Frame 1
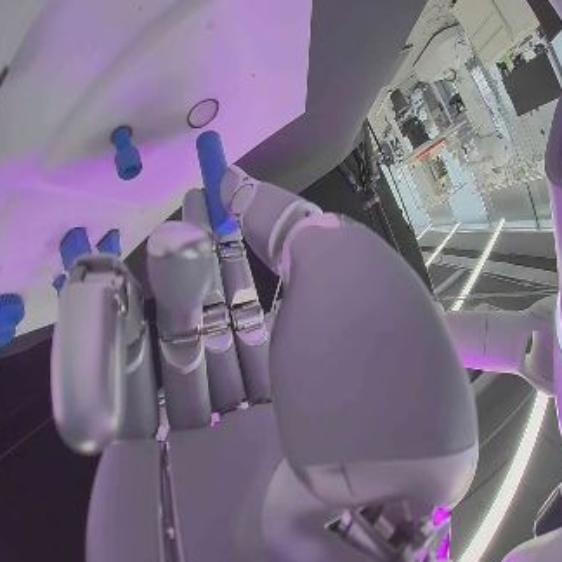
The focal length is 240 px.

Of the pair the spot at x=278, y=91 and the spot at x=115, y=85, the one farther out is the spot at x=278, y=91.
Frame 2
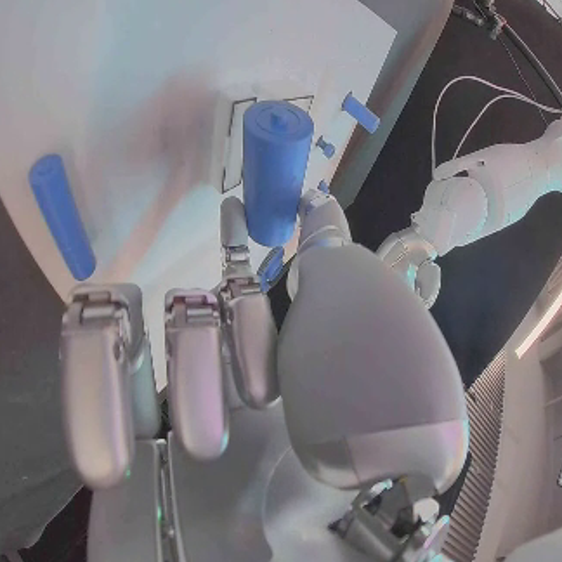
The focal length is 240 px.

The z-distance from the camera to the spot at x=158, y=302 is 0.185 m.
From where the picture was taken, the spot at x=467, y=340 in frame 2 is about 1.004 m away.
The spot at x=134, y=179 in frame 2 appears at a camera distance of 0.103 m.
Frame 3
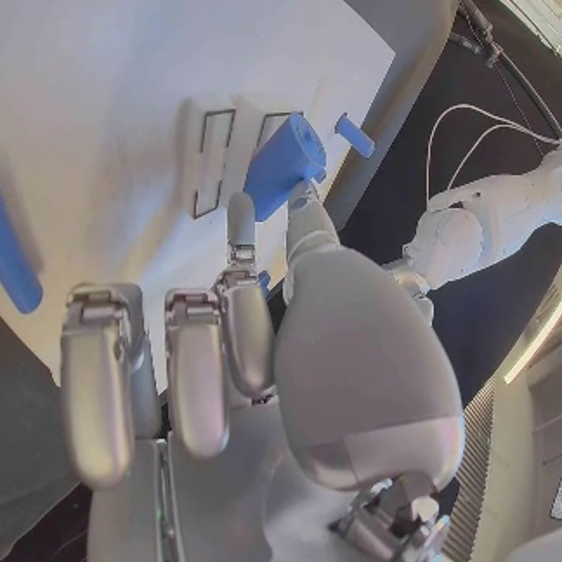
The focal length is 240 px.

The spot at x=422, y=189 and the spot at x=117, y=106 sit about 0.760 m from each other.
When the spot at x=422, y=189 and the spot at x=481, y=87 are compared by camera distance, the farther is the spot at x=422, y=189.
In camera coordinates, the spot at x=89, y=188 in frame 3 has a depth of 0.078 m.
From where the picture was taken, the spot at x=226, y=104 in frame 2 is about 0.119 m away.
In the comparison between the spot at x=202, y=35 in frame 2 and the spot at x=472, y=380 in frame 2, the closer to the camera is the spot at x=202, y=35 in frame 2.
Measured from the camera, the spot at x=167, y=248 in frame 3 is 0.145 m away.
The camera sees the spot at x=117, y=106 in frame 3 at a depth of 0.068 m.
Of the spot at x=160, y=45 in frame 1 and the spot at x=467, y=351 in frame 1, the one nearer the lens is the spot at x=160, y=45 in frame 1.
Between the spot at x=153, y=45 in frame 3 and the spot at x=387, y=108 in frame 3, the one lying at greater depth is the spot at x=387, y=108 in frame 3.
